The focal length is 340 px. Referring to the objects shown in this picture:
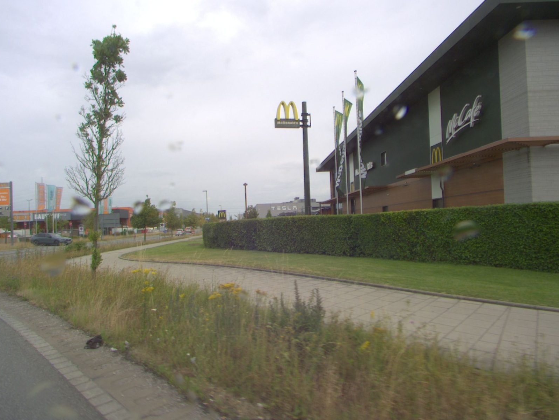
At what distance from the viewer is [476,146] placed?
1752 centimetres

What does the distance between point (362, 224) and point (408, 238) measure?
179cm

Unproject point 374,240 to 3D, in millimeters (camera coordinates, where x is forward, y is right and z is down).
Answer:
(12538, 3378, 1064)

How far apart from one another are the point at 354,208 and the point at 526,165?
81.3 feet

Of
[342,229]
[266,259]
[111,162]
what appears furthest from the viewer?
[342,229]

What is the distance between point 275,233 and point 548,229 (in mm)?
9810

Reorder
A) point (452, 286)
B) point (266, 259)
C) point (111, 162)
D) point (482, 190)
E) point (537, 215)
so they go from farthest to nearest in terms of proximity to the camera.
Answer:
point (482, 190), point (266, 259), point (537, 215), point (111, 162), point (452, 286)

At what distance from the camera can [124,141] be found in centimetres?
801

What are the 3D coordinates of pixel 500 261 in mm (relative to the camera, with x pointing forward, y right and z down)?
(9654, 5970, 1349)

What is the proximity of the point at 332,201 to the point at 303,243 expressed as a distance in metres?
32.4

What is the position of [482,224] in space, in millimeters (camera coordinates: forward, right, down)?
(9912, 5617, 398)

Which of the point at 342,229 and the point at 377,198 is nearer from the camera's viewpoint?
the point at 342,229

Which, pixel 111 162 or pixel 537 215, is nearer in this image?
pixel 111 162

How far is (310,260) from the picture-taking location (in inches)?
481

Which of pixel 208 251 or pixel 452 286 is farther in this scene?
pixel 208 251

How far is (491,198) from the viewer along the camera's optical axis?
16485 mm

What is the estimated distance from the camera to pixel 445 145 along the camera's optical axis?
2035 cm

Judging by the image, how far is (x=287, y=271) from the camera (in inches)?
379

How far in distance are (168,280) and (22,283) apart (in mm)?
3578

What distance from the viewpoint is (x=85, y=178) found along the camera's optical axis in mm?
7429

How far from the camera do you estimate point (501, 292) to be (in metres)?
6.74

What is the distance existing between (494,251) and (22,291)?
472 inches

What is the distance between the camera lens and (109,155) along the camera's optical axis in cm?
800
